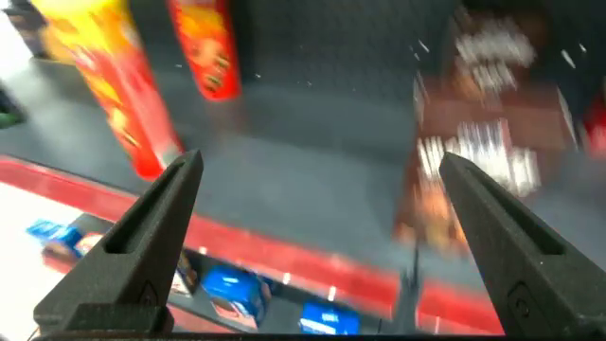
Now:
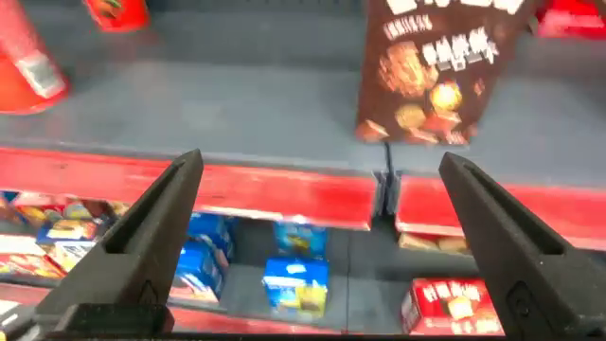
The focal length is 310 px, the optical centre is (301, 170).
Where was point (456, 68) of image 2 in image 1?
hidden
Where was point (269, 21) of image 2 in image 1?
[336, 106]
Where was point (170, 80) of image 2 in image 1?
[253, 156]
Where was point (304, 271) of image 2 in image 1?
[337, 321]
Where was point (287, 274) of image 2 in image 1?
[321, 320]
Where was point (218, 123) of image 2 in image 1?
[285, 203]
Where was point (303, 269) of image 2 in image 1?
[336, 319]
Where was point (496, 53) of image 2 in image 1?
hidden
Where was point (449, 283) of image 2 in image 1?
out of view
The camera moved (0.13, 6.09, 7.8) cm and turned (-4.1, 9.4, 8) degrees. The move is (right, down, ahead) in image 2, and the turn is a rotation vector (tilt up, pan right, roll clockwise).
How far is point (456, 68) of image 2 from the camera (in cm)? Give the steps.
In image 1: hidden, so can't triangulate
Estimated depth: about 19.4 cm
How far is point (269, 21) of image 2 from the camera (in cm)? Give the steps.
In image 1: (336, 106)
Lens distortion: small
Without the rotation = (336, 106) rotated by (4.1, -9.4, -8) degrees = (274, 82)
Shift in y = 82 - 21 = 61 px
Pixels from centre = 82 - 170 = -88 px
Depth = (focal length * move down - pixels from centre * move ahead) / shift = (310 * 6.09 - (-88) * 7.8) / 61 = (1887.9 - (-686.4)) / 61 = 2574.3 / 61 = 42.2 cm
